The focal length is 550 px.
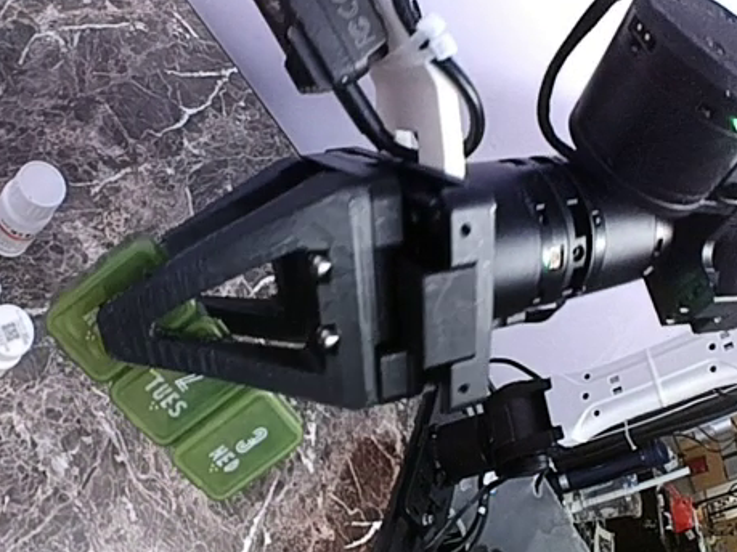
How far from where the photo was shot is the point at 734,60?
0.12m

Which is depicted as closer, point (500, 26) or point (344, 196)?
point (344, 196)

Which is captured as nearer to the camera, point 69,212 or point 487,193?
point 487,193

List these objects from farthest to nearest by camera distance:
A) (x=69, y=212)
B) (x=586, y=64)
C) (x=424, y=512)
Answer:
(x=586, y=64) → (x=424, y=512) → (x=69, y=212)

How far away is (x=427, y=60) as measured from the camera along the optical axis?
14.4 centimetres

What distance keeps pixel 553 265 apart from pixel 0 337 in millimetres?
233

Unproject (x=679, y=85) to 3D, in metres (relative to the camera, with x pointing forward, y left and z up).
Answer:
(0.130, -0.087, 0.053)

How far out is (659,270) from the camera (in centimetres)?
20.9

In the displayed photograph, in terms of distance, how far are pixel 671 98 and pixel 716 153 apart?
0.074ft

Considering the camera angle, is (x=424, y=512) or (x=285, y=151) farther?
(x=285, y=151)

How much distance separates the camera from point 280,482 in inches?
15.02

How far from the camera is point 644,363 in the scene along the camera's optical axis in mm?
431

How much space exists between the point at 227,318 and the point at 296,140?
479 mm

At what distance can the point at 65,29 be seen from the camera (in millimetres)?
374

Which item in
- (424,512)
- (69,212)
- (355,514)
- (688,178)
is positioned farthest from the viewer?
(424,512)

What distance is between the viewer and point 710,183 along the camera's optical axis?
150mm

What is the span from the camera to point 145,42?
0.46 meters

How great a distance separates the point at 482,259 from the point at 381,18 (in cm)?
7.2

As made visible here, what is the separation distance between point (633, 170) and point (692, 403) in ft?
2.26

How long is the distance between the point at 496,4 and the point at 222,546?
1.867 ft

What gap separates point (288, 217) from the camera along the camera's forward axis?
0.450 ft

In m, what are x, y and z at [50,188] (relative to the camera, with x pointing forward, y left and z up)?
(0.254, 0.166, 0.047)

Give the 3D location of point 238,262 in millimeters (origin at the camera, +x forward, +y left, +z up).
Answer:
(140, 34, 4)
